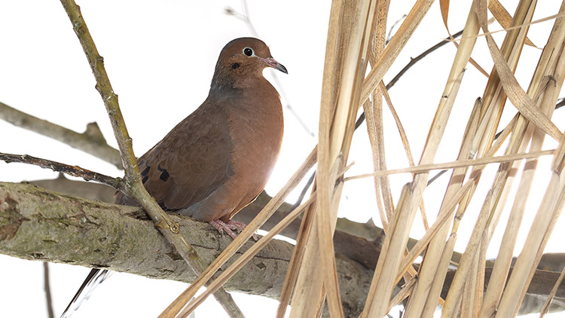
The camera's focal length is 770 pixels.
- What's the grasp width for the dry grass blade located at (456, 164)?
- 0.5 centimeters
